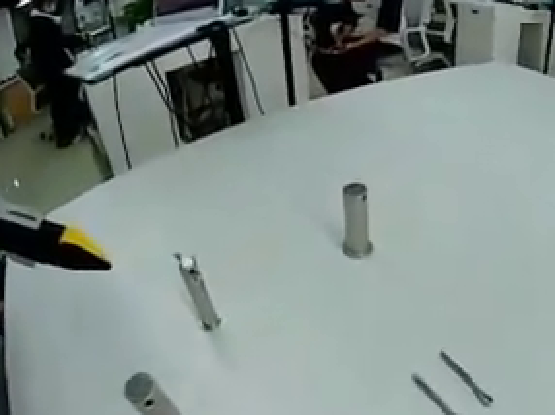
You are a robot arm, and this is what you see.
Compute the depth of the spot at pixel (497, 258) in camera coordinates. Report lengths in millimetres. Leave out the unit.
325

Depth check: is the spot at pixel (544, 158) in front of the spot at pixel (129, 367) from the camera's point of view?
No

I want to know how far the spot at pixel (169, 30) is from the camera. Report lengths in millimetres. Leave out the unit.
711

